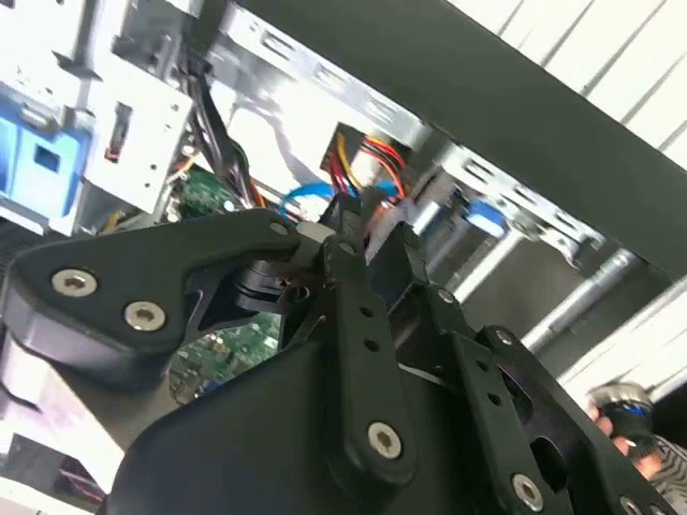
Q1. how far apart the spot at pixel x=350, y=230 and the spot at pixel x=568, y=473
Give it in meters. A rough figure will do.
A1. 0.08 meters

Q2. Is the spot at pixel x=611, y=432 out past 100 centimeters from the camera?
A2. no

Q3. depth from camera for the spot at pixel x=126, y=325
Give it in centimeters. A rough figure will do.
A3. 7 centimeters

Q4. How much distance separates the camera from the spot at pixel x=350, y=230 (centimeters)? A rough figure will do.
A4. 13 centimeters

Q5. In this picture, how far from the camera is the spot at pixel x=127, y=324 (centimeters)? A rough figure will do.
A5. 7 centimeters

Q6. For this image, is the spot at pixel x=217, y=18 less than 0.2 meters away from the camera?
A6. yes

